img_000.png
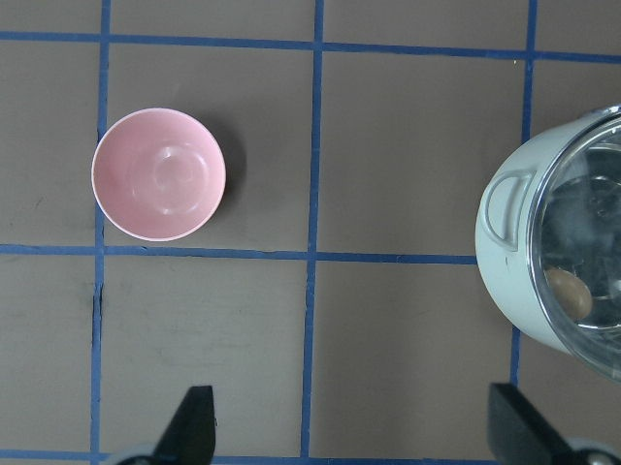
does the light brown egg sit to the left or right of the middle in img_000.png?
right
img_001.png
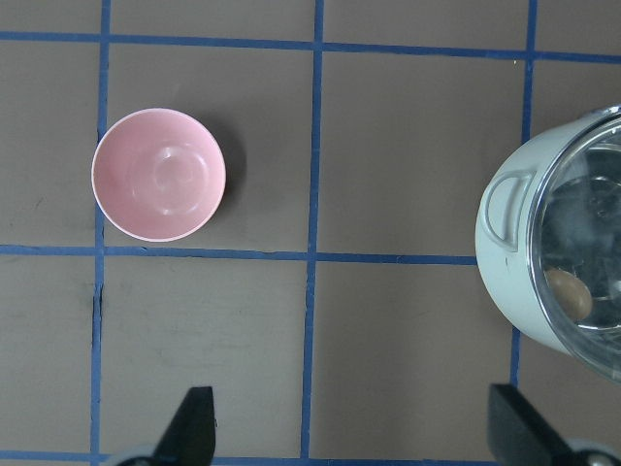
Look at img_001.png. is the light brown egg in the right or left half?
right
